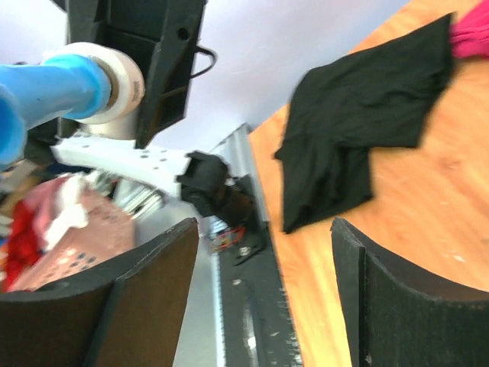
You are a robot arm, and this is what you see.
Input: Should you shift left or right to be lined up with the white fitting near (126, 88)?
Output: Left
